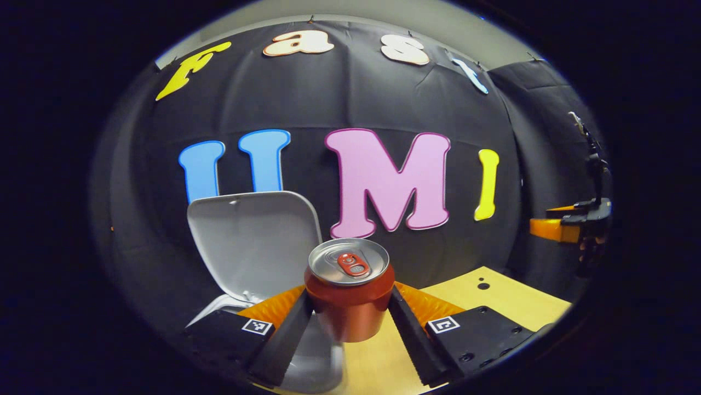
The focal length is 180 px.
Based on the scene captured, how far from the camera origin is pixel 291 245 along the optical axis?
0.19m

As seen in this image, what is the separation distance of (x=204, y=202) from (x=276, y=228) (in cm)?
10.4

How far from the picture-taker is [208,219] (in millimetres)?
169

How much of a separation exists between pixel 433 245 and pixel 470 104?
2.008ft

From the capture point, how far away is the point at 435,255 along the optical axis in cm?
51.7

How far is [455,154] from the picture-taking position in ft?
1.49

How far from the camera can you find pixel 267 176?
37.2 centimetres

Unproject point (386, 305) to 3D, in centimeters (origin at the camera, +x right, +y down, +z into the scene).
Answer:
(2.9, 8.9, 11.0)

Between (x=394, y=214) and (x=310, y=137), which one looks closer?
(x=310, y=137)

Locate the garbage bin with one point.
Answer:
[315, 362]

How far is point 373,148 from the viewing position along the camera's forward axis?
0.41 m

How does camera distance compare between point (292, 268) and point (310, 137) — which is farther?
point (310, 137)

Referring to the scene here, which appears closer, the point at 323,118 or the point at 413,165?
the point at 323,118

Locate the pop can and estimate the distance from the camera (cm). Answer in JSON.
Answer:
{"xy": [349, 291], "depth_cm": 9.1}

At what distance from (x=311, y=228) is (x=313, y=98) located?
1.236 feet

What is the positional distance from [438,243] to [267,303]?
21.49 inches

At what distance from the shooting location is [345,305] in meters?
0.09

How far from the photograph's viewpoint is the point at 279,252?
0.633 feet

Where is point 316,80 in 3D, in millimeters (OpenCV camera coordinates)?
(-87, -366, 355)

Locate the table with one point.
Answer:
(492, 298)
